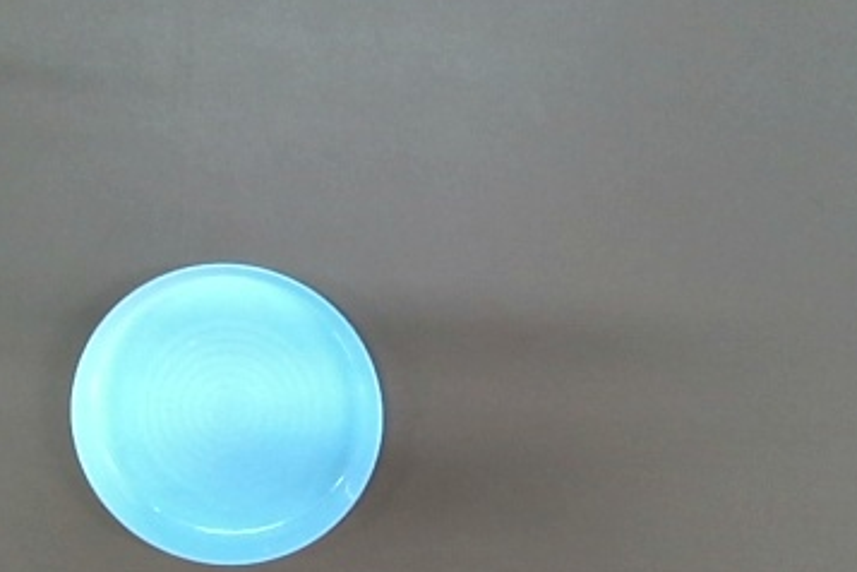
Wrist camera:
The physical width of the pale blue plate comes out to one hundred eighty-eight millimetres.
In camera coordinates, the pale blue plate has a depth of five hundred seventy millimetres.
